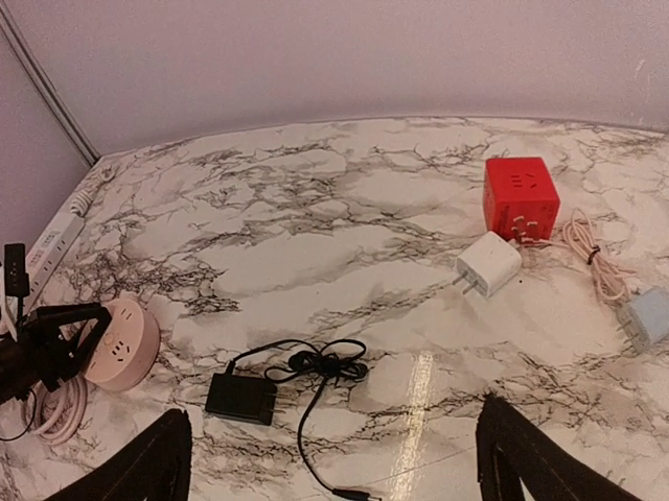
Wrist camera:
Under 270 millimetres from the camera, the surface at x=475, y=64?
nope
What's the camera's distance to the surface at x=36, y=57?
From where the picture was taken, the surface at x=36, y=57 is about 537 millimetres away.
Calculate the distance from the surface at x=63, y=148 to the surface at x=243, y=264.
The 3D distance between the surface at x=63, y=148 and the surface at x=243, y=264 comes to 666 millimetres.
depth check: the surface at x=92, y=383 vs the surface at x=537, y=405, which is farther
When the surface at x=92, y=383 and the surface at x=537, y=405 are compared by camera distance, the farther is the surface at x=92, y=383.
